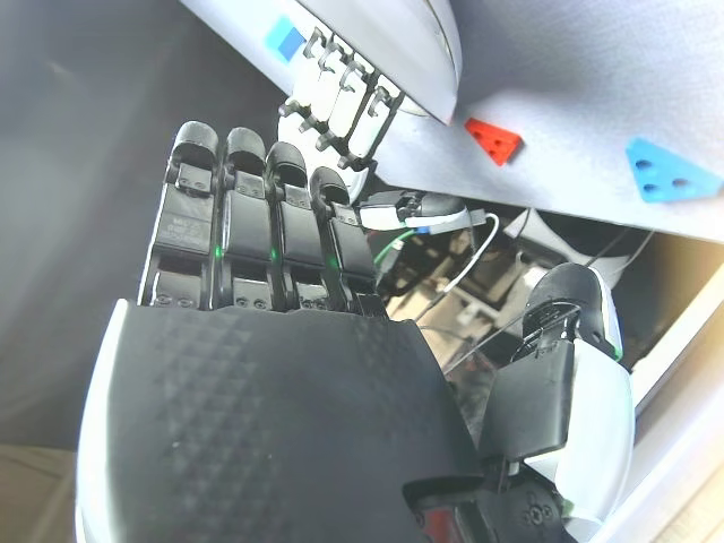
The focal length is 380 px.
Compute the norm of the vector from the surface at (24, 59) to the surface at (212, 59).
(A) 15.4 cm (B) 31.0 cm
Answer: (B)
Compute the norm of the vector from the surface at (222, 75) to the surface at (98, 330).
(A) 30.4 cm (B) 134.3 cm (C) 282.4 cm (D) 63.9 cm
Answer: (D)
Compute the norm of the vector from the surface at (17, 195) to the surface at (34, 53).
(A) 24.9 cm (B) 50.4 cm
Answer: (A)
